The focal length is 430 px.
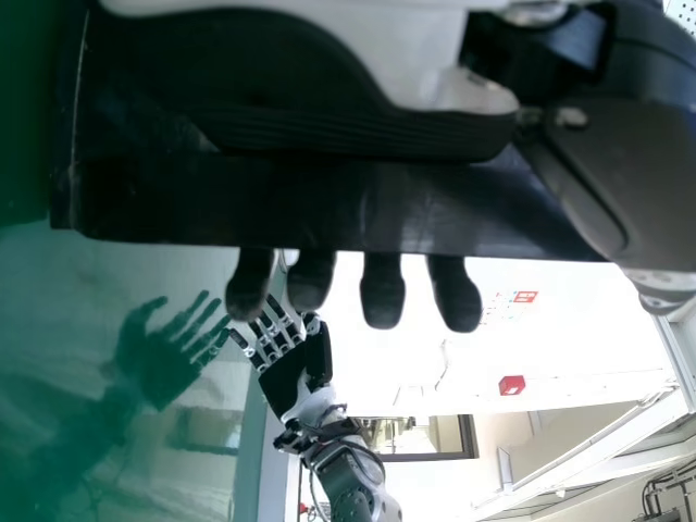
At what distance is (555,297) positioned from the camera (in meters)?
1.10

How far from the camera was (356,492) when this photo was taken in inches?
13.56

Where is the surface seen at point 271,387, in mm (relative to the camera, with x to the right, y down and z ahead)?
(-96, 154, 455)

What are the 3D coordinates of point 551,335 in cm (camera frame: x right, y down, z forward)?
(59.9, 26.7, 122.6)

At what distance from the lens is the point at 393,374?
4.245 feet

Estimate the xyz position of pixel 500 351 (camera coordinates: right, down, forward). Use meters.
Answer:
(0.442, 0.318, 1.261)

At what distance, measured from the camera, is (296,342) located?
489mm

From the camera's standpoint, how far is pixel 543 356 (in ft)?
4.24

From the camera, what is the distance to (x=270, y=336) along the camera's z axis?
49.1 centimetres

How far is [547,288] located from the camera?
3.533 ft

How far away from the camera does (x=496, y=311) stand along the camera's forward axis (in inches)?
44.85

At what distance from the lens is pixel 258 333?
49.2cm
